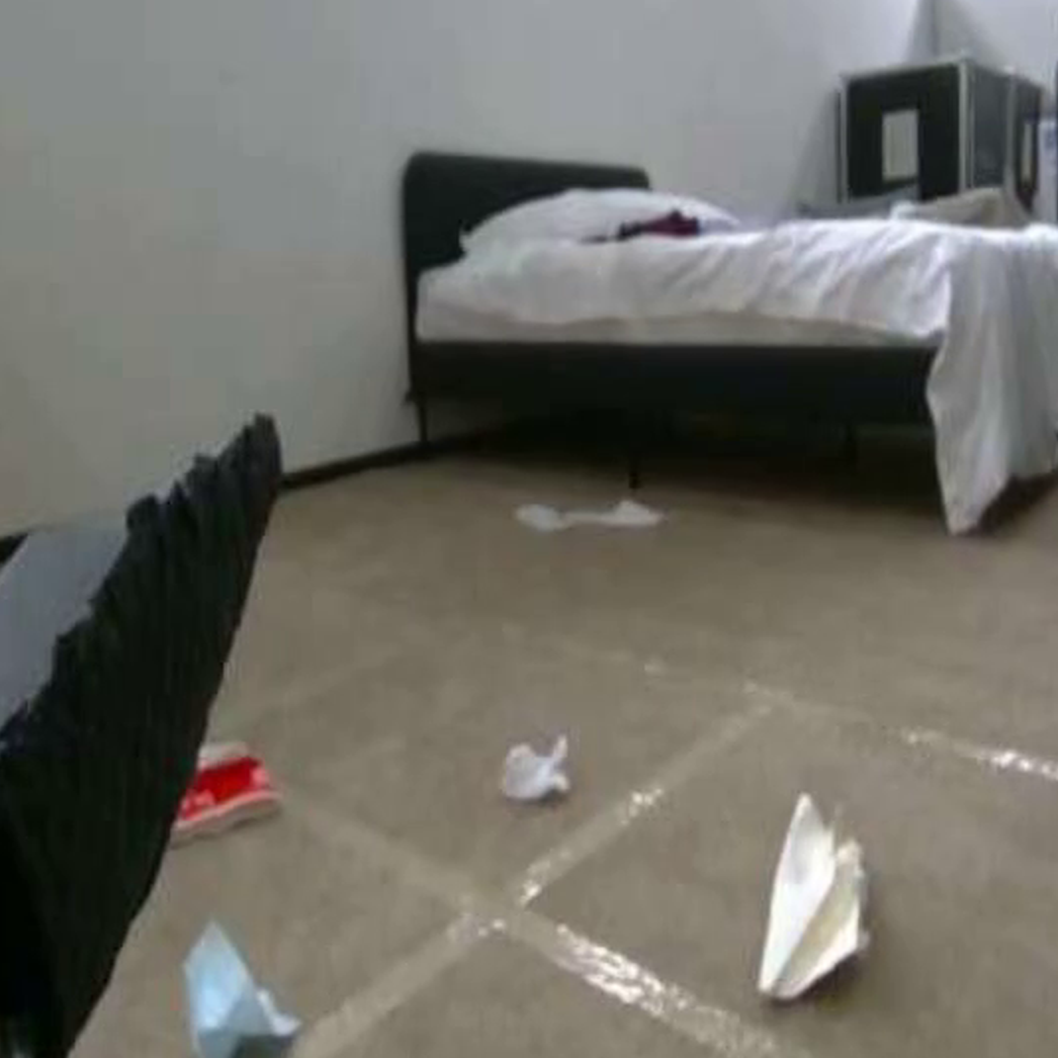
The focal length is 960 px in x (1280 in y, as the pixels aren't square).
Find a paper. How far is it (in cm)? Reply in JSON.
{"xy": [813, 924], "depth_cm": 91.4}
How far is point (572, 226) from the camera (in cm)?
336.2
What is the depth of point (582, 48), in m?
4.140
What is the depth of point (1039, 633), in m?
1.640
